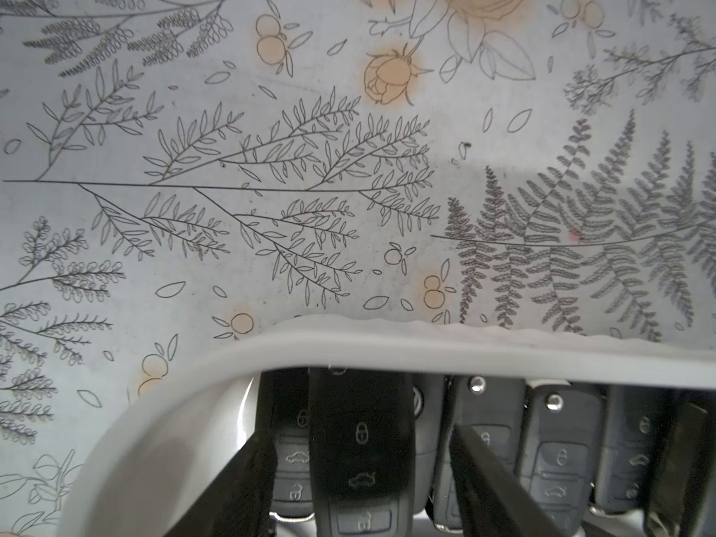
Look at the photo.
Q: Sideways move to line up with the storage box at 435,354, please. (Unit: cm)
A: Right: 1.5 cm
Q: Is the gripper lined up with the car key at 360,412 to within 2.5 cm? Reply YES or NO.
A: YES
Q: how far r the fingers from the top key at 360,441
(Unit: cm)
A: 0.5 cm
